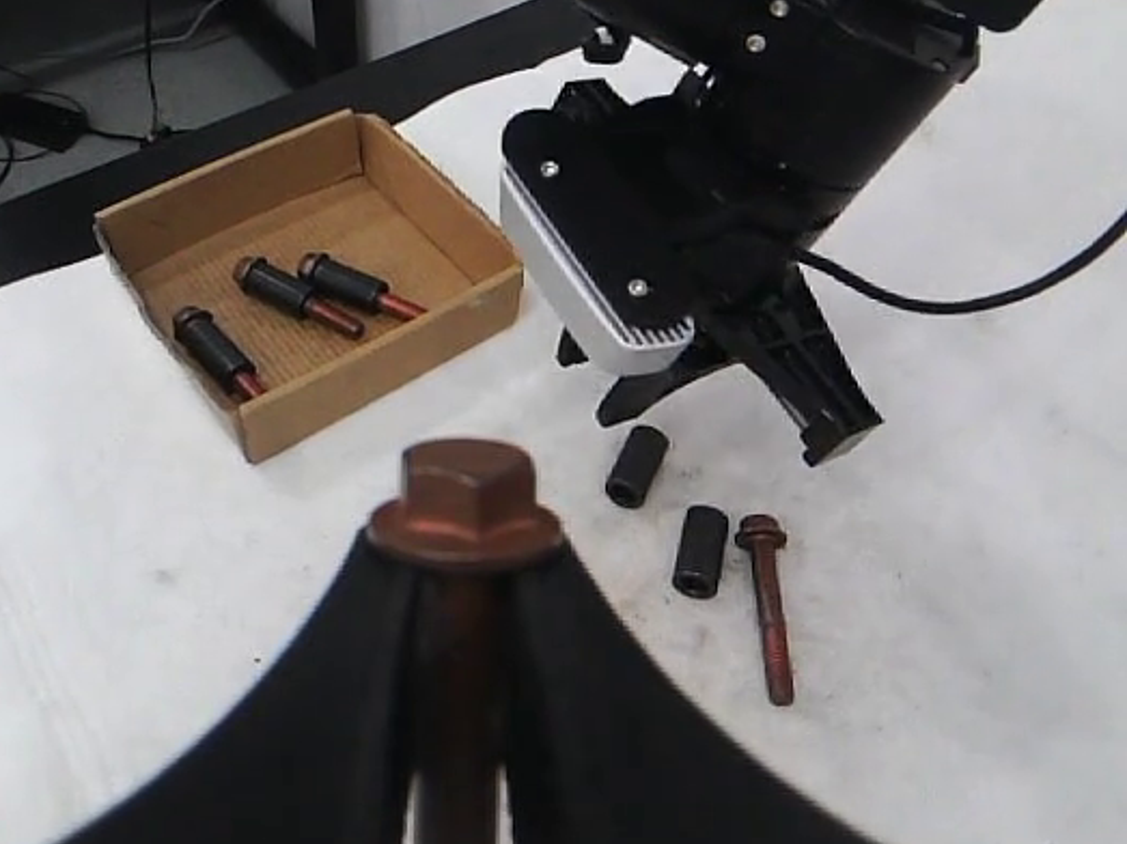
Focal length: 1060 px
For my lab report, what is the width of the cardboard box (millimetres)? 163 mm.
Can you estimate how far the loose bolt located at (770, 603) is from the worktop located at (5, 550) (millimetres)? 308 mm.
